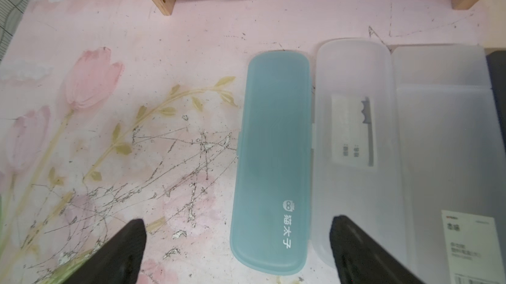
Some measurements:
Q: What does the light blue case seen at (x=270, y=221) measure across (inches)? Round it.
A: ~3 inches
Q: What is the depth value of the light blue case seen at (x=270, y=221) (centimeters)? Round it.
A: ~20 centimeters
